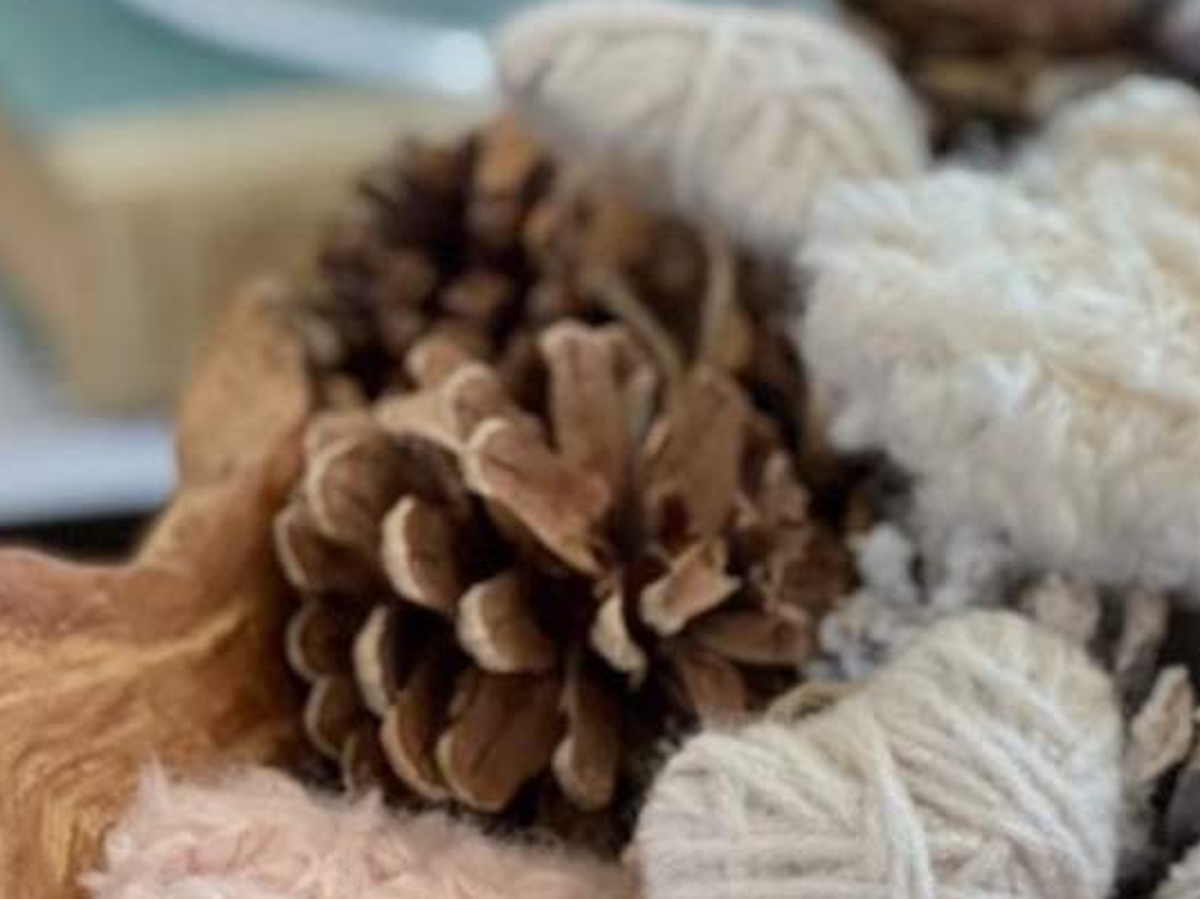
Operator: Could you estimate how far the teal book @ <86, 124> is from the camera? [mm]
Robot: The depth is 897 millimeters.
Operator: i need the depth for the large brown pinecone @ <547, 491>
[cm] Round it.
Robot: It's 60 centimeters away.
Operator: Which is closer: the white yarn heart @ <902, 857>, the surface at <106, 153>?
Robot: That would be the white yarn heart @ <902, 857>.
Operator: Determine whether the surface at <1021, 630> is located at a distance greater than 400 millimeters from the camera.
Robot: Yes.
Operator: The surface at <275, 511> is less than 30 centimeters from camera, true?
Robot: No.
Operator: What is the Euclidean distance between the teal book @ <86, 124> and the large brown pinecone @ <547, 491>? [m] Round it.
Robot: That's roughly 0.32 meters.
